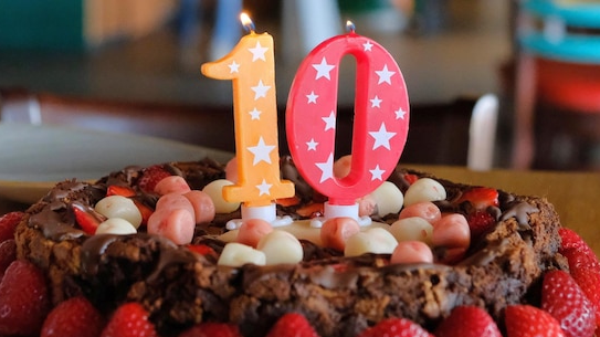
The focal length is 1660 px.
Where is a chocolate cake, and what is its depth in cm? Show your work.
Pixel: (285, 286)
Edges: (20, 255), (564, 264)
Size in pixels = √((564 - 20)² + (264 - 255)²) = 544 px
Real size ≈ 22.1 cm
Depth = focal length × real size / size in pixels = 1660 × 22.1 / 544 = 67.4 cm
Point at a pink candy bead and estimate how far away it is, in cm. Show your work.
Pixel: (172, 224)
Edges: (148, 221), (193, 228)
Size in pixels = √((193 - 148)² + (228 - 221)²) = 46 px
Real size ≈ 2.0 cm
Depth = focal length × real size / size in pixels = 1660 × 2.0 / 46 = 72.2 cm
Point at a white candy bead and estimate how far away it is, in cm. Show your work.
Pixel: (370, 242)
Edges: (344, 249), (396, 239)
Size in pixels = √((396 - 344)² + (249 - 239)²) = 53 px
Real size ≈ 2.2 cm
Depth = focal length × real size / size in pixels = 1660 × 2.2 / 53 = 68.9 cm
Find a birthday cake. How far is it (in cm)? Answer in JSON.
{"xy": [279, 282], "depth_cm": 65.2}
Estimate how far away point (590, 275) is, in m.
0.734
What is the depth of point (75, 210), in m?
0.731
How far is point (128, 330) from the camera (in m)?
0.656
